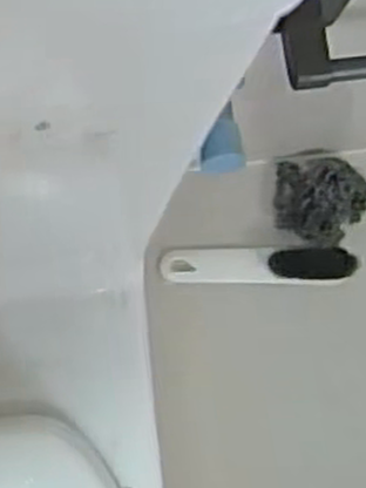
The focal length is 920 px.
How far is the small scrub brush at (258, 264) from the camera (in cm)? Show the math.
Edge pixels: (159, 265), (357, 265)
True span across the line of sight ≈ 18.9 cm
Span in the image = 357 - 159 = 198 px
Depth = focal length × true span / span in the image = 920 × 18.9 / 198 = 87.8 cm
